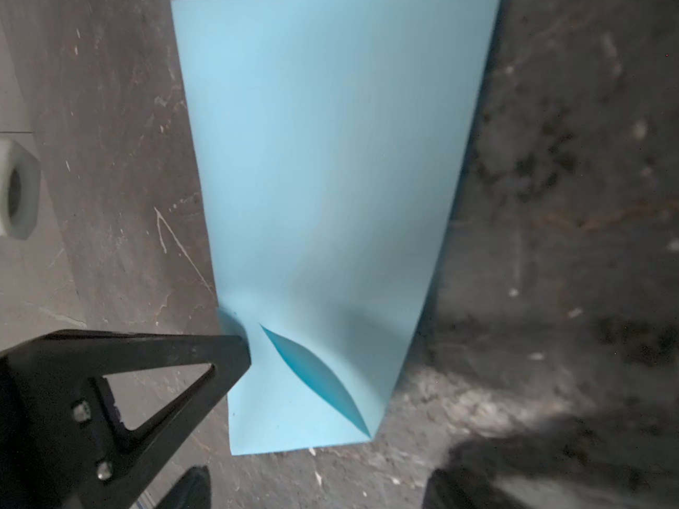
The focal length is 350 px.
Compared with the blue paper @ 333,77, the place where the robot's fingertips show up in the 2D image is lower.
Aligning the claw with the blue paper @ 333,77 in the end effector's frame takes 0.6cm to the right and 9.1cm up.
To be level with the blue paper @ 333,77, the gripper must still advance 4.0cm.
